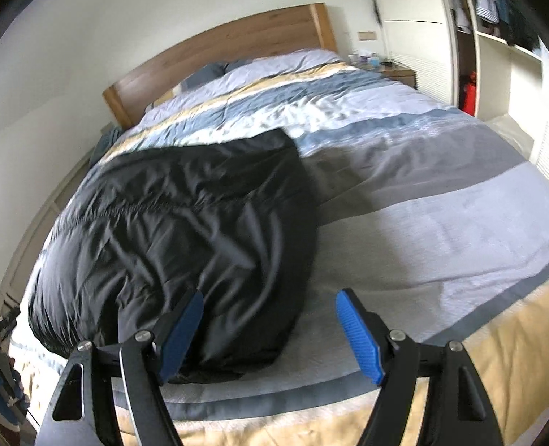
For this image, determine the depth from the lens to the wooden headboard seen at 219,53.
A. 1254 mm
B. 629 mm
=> A
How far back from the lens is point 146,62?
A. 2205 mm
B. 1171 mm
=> B
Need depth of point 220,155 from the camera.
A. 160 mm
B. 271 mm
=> B
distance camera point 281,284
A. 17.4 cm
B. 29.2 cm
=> A
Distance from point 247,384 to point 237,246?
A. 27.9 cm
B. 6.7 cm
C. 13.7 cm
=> C
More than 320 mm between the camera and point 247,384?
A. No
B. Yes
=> A
